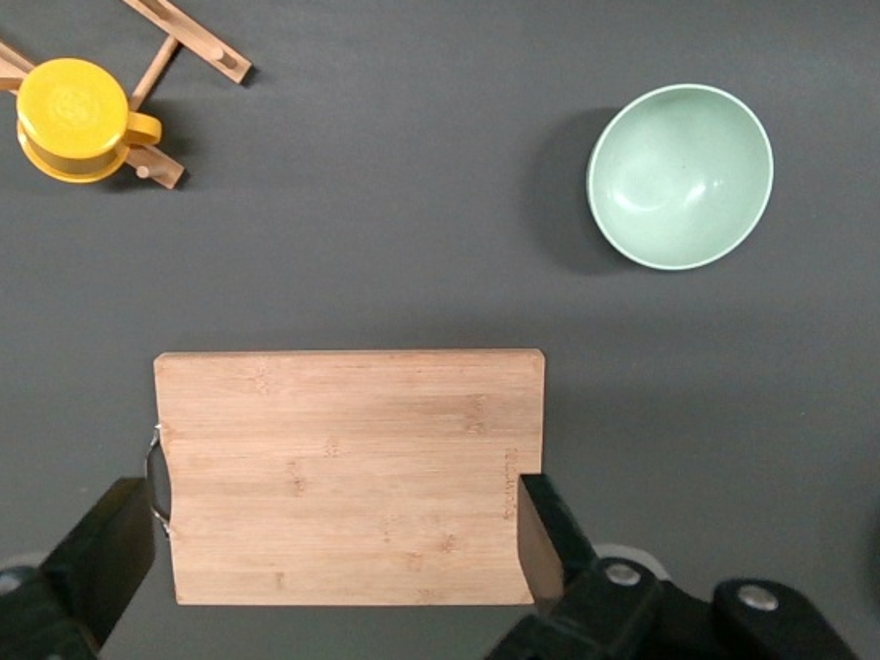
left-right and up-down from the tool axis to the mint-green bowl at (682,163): Right 9.9 in, up 4.9 in.
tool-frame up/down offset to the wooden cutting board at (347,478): Down 5.7 in.
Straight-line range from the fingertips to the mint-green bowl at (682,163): 17.3 in.
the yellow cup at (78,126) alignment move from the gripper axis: Left 7.2 in, up 5.5 in.
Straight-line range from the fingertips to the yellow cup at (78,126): 13.5 in.
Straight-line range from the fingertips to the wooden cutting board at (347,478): 15.7 in.
